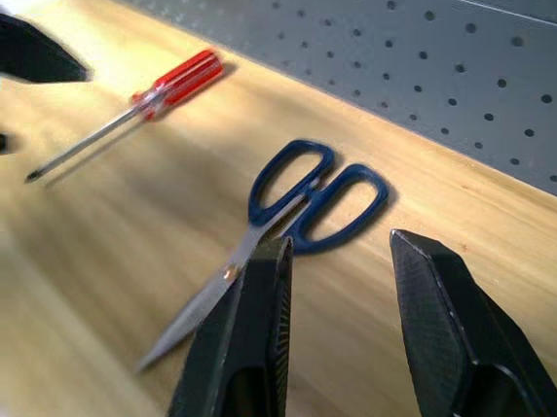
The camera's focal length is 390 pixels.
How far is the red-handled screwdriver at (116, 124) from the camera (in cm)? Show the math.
Actual size: about 18.6 cm
Opposite edges: (27, 182), (218, 59)
Size in pixels = sqrt((218 - 27)^2 + (182 - 59)^2) = 227 px
Distance = focal length * actual size / size in pixels = 390 * 18.6 / 227 = 32.0 cm
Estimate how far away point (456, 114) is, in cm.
26.1
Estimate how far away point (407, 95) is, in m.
0.276
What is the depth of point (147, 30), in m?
0.411
